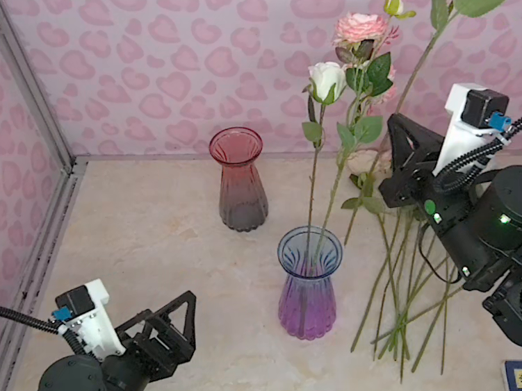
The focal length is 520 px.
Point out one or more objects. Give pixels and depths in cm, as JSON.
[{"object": "purple blue glass vase", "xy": [308, 255], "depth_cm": 85.3}, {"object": "red grey glass vase", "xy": [238, 148], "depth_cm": 99.5}]
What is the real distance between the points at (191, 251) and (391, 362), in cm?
45.1
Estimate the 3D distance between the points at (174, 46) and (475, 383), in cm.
84.5
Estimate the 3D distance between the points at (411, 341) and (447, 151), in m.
0.524
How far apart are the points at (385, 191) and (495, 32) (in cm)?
65.2
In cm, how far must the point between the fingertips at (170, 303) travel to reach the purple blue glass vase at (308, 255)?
25.7
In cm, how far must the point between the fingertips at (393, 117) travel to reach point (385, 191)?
9.9
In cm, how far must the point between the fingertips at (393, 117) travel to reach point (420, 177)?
10.5
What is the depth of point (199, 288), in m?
1.016
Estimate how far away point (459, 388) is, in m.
0.885
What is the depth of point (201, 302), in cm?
100.0
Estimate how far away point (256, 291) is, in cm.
100.9
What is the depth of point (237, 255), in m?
1.058
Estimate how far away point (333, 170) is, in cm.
78.0
